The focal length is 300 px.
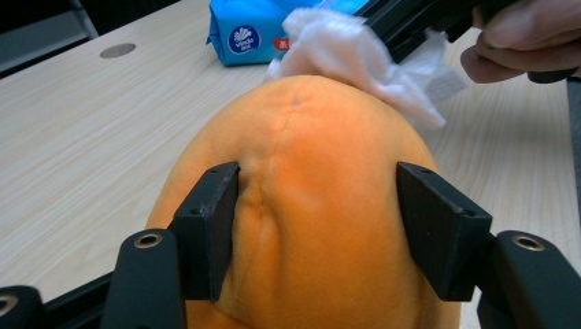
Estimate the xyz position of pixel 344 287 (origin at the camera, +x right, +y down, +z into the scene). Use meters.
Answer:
(0.014, 0.031, 0.076)

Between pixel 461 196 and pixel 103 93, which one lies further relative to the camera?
pixel 103 93

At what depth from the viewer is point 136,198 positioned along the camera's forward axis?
21.4 cm

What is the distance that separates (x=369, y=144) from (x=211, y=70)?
30.1 cm

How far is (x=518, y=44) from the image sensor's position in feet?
0.43

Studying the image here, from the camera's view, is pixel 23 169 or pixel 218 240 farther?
pixel 23 169

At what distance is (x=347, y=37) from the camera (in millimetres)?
117

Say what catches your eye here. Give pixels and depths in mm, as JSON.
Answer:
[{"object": "crumpled white tissue", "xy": [356, 56], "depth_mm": 119}]

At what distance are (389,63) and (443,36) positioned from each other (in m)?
0.04

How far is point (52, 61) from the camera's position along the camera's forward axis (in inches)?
16.44

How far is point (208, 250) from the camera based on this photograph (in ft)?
0.22

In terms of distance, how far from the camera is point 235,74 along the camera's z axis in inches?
13.17

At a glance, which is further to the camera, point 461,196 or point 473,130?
point 473,130

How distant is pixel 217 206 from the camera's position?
0.07 meters

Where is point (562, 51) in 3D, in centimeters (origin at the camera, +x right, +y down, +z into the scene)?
(14.3, -6.0, 15.6)

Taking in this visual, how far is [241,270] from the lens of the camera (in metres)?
0.08

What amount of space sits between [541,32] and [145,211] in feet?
0.79

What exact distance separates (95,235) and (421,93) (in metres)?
0.21
